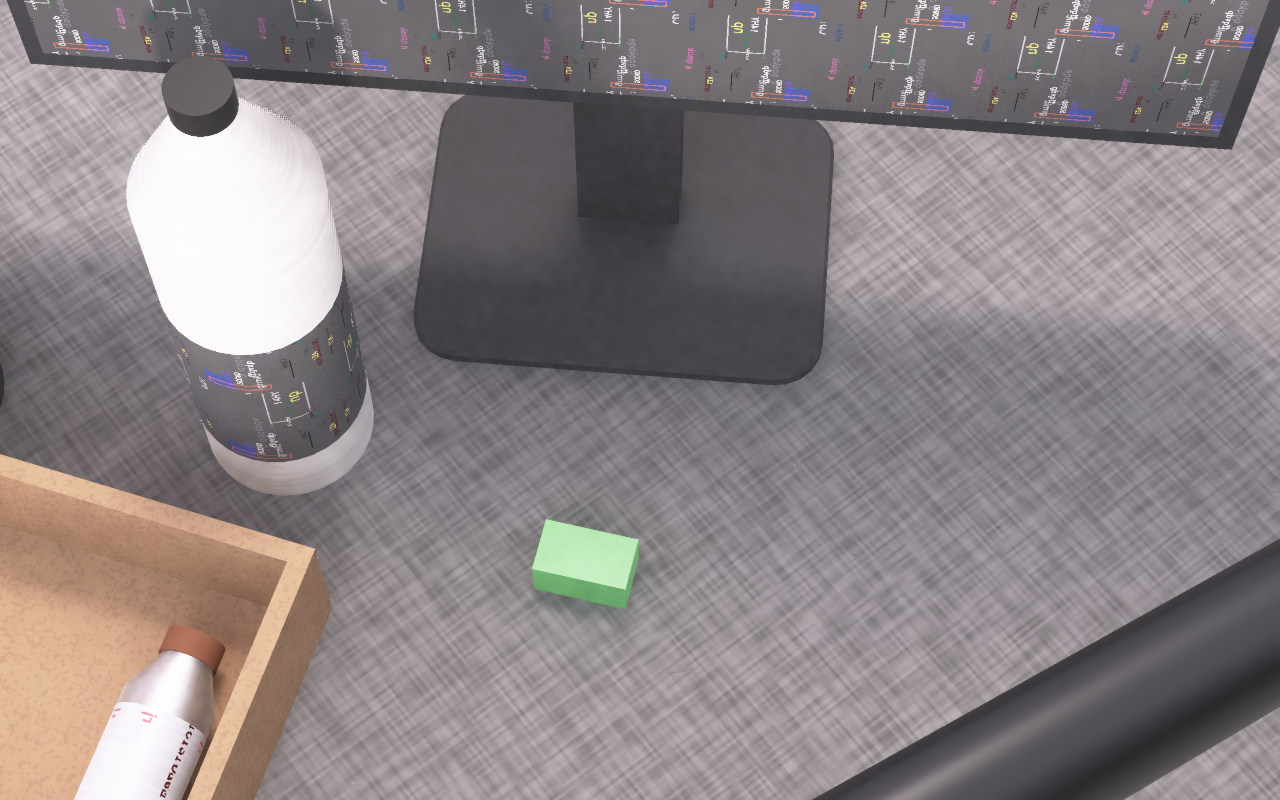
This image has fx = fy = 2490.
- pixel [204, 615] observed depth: 4.1 ft
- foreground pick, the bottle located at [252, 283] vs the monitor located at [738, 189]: the bottle
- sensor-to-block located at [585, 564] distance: 4.1 ft
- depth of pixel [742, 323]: 4.4 ft
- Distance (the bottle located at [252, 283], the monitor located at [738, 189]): 1.2 ft
